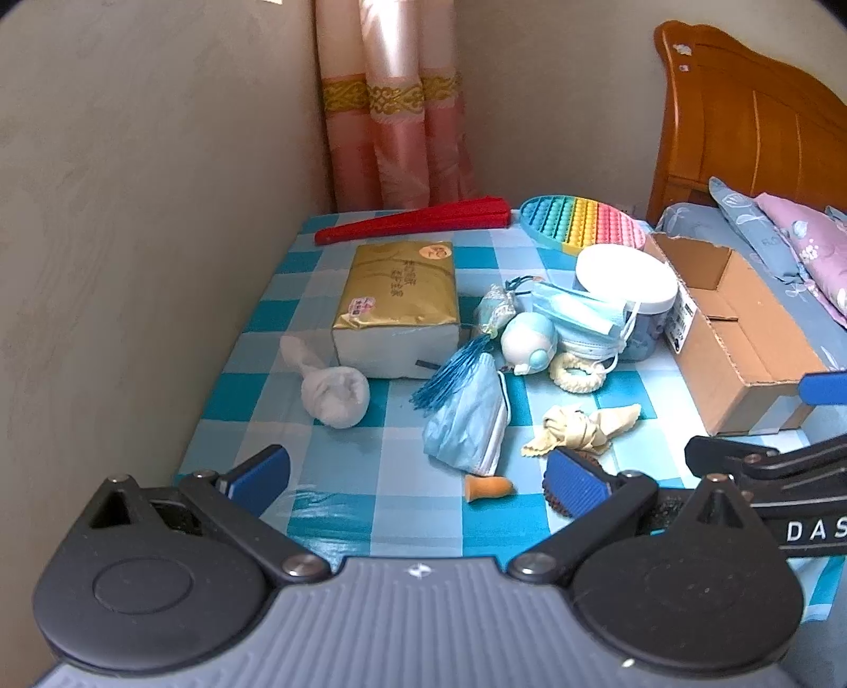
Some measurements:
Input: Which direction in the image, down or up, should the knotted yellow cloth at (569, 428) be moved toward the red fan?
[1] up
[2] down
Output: [1] up
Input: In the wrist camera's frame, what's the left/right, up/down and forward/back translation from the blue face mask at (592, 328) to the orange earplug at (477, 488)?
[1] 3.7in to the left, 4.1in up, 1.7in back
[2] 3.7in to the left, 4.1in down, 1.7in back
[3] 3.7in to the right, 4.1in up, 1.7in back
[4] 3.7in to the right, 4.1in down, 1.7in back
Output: [2] 3.7in to the left, 4.1in down, 1.7in back
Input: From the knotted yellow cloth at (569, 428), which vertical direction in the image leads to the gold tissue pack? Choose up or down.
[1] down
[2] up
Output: [2] up
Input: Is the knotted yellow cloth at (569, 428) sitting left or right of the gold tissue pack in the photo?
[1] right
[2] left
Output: [1] right
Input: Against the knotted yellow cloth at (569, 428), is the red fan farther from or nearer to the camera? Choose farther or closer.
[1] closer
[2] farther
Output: [2] farther
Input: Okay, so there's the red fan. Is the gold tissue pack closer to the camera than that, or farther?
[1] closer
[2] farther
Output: [1] closer
